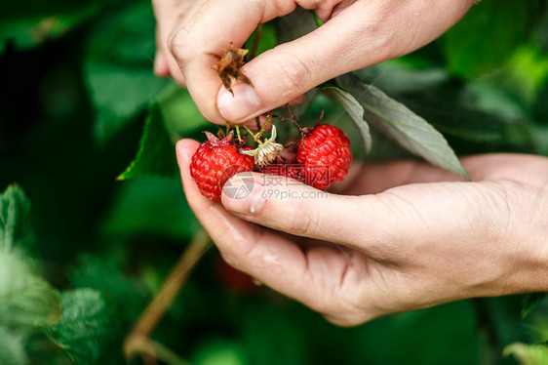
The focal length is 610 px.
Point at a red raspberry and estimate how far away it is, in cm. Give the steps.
Pixel: (217, 164)
Endpoints: (198, 187), (236, 142)
Span in the image = √((236 - 198)² + (187 - 142)²) = 59 px
True span ≈ 1.9 cm
Distance from the camera = focal length · true span / span in the image = 610 · 1.9 / 59 = 19.6 cm
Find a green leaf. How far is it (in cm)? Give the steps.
Pixel: (403, 125)
Endpoints: (339, 76), (468, 177)
Span in the image = √((468 - 339)² + (177 - 76)²) = 164 px
True span ≈ 5.5 cm
Distance from the camera = focal length · true span / span in the image = 610 · 5.5 / 164 = 20.5 cm
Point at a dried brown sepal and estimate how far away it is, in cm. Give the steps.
Pixel: (232, 67)
Endpoints: (231, 42), (232, 94)
Span in the image = √((232 - 231)² + (94 - 42)²) = 52 px
True span ≈ 1.5 cm
Distance from the camera = focal length · true span / span in the image = 610 · 1.5 / 52 = 17.6 cm
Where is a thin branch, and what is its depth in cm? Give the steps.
Pixel: (166, 295)
Endpoints: (126, 356), (206, 233)
Span in the image = √((206 - 126)² + (356 - 233)²) = 147 px
True span ≈ 6.6 cm
Distance from the camera = focal length · true span / span in the image = 610 · 6.6 / 147 = 27.4 cm
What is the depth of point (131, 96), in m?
0.261
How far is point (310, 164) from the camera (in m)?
0.203
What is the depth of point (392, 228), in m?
0.196
